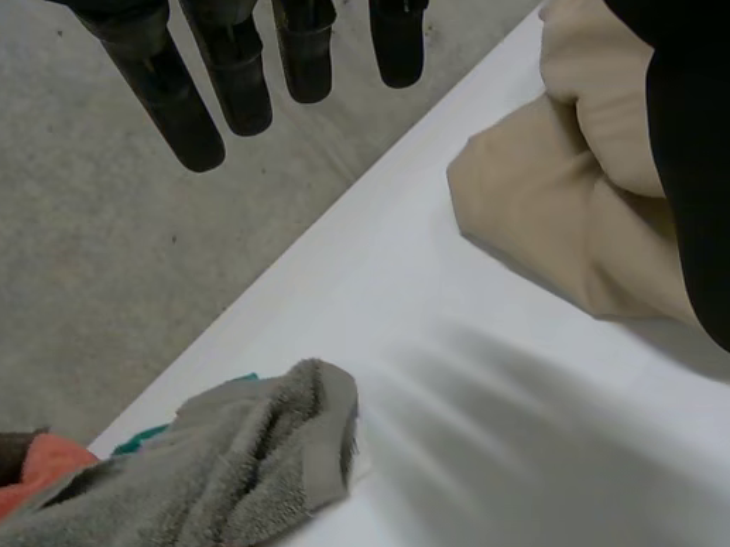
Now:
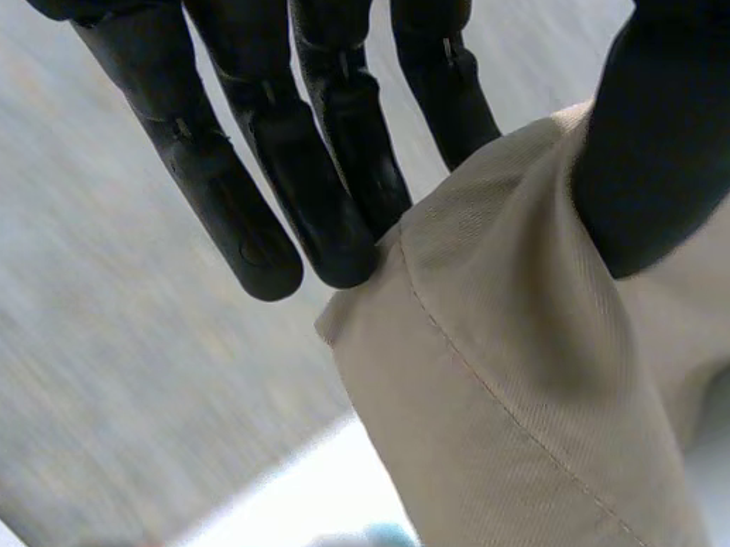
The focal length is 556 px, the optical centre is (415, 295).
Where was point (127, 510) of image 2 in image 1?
hidden
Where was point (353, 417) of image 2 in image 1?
[218, 320]
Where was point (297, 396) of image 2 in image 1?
[161, 311]
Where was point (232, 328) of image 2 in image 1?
[83, 258]
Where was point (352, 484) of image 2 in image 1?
[219, 365]
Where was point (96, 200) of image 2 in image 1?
out of view
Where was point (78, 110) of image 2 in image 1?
out of view
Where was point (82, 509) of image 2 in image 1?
out of view
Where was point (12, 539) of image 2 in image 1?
out of view
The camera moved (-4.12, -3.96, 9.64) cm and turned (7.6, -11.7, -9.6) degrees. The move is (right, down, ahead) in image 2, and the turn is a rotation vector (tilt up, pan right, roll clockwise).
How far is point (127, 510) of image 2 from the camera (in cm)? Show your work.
Same point in image 1: hidden, so can't triangulate
Estimated depth ≈ 55.9 cm
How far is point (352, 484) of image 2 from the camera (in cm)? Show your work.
Same point in image 1: (219, 365)
Lens distortion: small
Without the rotation = (219, 365) rotated by (-7.6, 11.7, 9.6) degrees = (322, 412)
Shift in y = 412 − 484 = -72 px
Pixels from centre = 412 − 295 = 117 px
Depth = (focal length × move down − pixels from centre × move ahead) / shift = (556 × (-3.96) − 117 × 9.64) / (-72) = (-2201.76 − 1127.88) / (-72) = -3329.64 / (-72) = 46.2 cm
